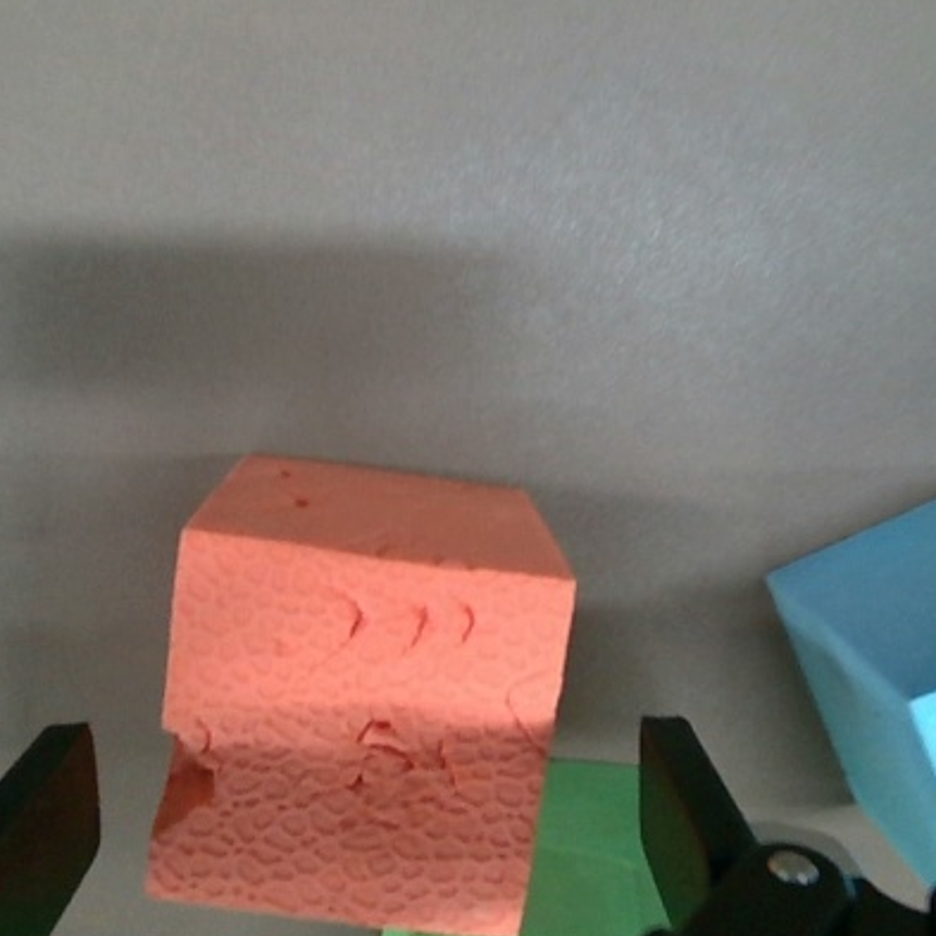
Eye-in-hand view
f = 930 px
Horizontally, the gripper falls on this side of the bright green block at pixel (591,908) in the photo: left
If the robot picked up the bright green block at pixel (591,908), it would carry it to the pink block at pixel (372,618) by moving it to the left in the frame.
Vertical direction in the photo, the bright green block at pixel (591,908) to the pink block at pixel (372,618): up.
